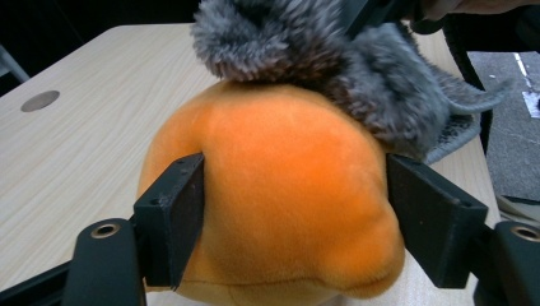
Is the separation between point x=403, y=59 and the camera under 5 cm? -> nope
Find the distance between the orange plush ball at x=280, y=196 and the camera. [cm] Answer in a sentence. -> It's roughly 8.1 cm from the lens.
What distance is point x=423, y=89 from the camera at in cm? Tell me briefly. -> About 9.8 cm from the camera.
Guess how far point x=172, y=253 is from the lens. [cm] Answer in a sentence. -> Its depth is about 6.5 cm.
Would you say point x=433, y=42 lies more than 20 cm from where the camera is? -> yep
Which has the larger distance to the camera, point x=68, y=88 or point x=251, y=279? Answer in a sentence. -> It would be point x=68, y=88.
